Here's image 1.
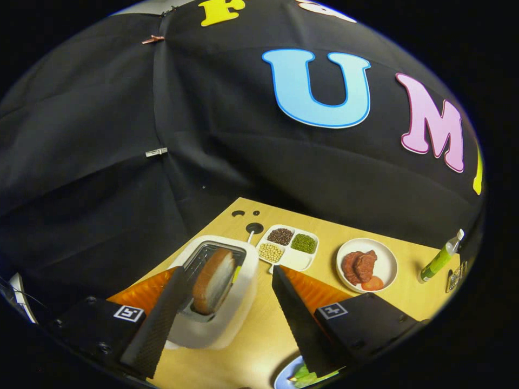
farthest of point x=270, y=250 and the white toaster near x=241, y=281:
Point x=270, y=250
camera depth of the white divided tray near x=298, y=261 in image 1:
40 cm
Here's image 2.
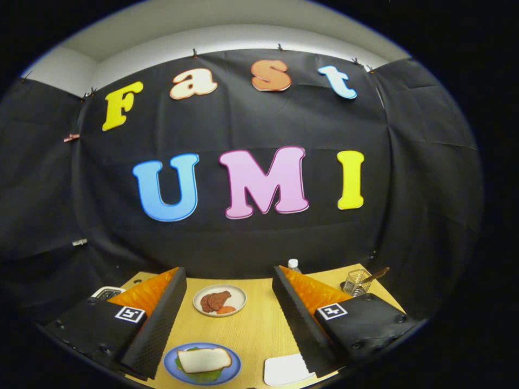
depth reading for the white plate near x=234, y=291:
59 cm
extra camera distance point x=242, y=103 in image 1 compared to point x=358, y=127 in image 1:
11 cm
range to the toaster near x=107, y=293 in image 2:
30 cm
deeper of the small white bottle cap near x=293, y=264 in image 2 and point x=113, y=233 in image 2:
Point x=113, y=233 in image 2
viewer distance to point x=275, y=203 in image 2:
71 cm
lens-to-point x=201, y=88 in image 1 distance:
53 cm
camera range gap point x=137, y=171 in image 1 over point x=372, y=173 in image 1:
13 cm
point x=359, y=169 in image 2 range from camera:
72 cm
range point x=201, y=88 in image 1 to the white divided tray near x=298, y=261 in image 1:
73 cm
